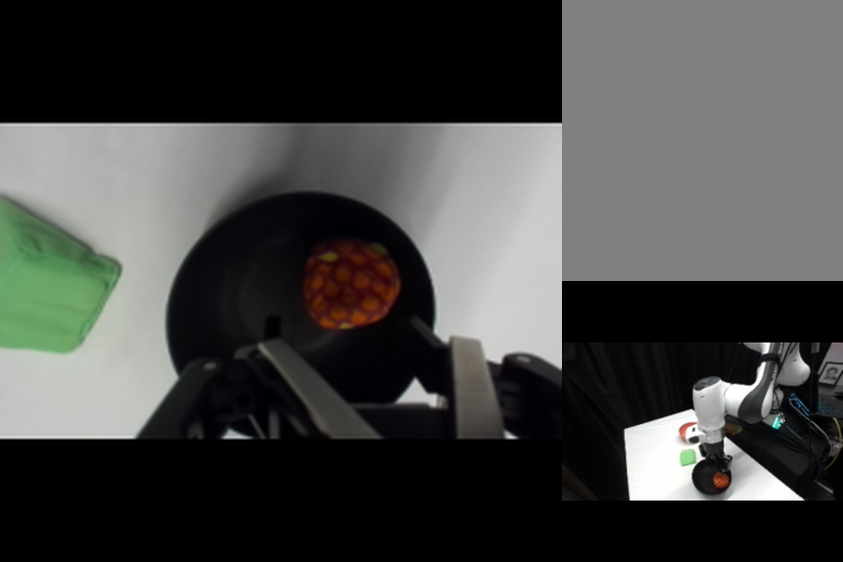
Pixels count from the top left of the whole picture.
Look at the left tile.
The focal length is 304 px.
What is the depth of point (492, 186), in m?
0.245
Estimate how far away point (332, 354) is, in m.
0.258
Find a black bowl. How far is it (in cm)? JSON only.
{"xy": [214, 282], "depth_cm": 22.1}
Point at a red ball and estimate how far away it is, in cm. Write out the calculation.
Position in the image: (352, 284)
Opposite edges: (304, 284), (399, 284)
Size in the image = 399 - 304 = 95 px
Physical size ~ 6.2 cm
Distance from the camera = focal length * physical size / size in the image = 304 * 6.2 / 95 = 19.8 cm
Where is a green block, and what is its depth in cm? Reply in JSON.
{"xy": [51, 282], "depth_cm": 19.9}
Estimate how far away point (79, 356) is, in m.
0.246
